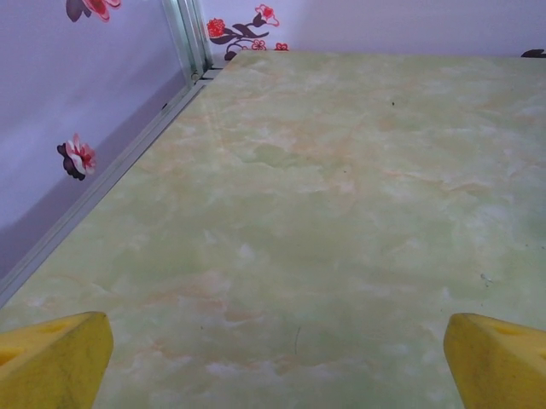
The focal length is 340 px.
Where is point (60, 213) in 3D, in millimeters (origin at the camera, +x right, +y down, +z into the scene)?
(-202, 9, 316)

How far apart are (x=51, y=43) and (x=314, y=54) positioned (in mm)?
277

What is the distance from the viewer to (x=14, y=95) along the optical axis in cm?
26.4

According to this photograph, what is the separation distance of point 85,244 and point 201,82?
0.888 ft

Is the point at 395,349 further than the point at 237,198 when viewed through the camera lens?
No

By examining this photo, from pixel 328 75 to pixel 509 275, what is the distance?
10.68 inches

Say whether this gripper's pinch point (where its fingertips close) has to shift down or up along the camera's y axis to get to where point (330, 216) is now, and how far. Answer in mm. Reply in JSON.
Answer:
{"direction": "up", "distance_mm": 21}

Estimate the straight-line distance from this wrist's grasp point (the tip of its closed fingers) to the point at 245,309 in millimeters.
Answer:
96

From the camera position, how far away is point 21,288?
0.694 ft

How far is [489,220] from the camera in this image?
210mm

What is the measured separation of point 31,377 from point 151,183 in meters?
0.217

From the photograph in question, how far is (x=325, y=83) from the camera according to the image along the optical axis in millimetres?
357

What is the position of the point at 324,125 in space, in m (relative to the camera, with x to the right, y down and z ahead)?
(0.046, -0.071, 0.302)

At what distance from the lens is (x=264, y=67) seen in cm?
40.3

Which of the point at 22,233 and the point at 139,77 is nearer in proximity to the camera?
the point at 22,233

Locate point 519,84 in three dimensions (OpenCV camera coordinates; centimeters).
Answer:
(23.6, -11.4, 31.7)

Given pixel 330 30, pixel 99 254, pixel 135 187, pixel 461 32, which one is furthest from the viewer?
pixel 330 30

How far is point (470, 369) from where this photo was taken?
0.270ft

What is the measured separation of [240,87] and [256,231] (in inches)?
8.37

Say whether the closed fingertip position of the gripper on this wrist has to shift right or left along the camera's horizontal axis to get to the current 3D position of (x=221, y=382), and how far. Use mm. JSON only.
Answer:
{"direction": "left", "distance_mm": 26}

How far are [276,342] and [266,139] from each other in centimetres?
17.9

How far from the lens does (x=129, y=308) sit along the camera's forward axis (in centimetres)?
19.3

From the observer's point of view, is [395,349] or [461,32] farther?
[461,32]

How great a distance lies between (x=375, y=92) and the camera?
0.335 m

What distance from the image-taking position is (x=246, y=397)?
6.06 inches

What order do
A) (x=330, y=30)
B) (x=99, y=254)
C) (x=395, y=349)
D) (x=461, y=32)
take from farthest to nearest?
(x=330, y=30) > (x=461, y=32) > (x=99, y=254) > (x=395, y=349)

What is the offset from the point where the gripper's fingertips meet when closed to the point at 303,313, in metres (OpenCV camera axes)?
(0.015, 0.029, 0.085)
